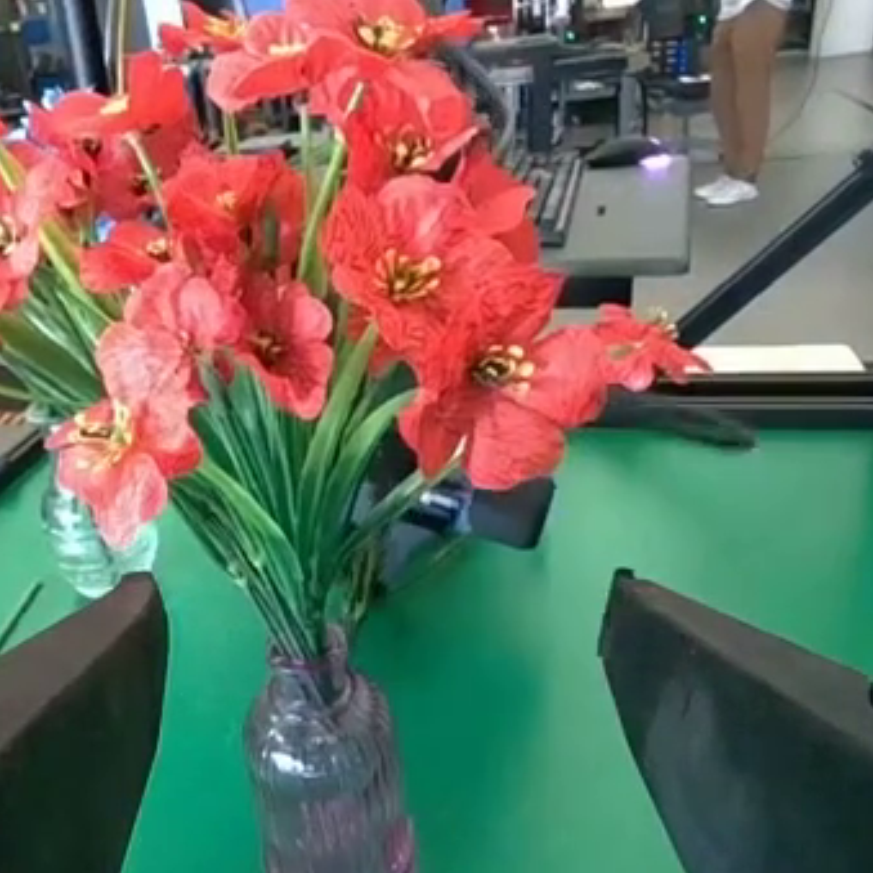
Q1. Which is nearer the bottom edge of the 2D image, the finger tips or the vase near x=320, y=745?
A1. the vase near x=320, y=745

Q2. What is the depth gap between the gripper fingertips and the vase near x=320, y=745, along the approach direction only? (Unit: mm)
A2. 148 mm

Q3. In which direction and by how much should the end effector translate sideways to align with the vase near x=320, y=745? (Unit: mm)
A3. left 8 mm

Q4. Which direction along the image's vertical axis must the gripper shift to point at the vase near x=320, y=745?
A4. down

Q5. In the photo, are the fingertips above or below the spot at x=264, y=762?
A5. above

